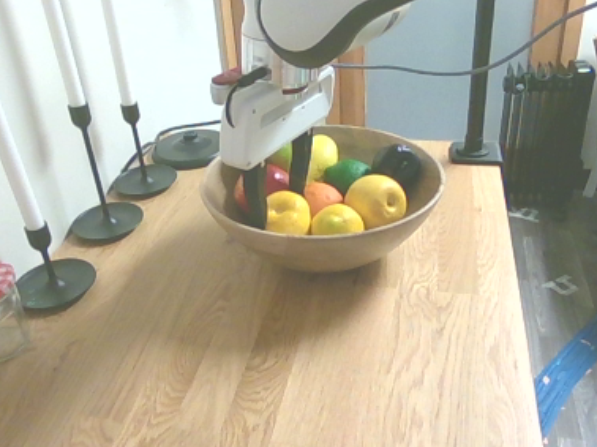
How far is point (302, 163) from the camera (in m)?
0.785
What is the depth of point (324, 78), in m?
0.755
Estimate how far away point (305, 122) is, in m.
0.742
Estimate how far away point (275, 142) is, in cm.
69.1
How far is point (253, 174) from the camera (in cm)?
70.0
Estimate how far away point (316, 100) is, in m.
0.754
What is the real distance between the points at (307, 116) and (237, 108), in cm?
13.2
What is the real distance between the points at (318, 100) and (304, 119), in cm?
3.7
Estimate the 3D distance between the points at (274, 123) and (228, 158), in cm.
6.5
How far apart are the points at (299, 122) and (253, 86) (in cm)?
9.7
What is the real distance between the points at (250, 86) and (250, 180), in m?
0.116
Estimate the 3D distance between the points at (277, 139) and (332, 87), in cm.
12.7
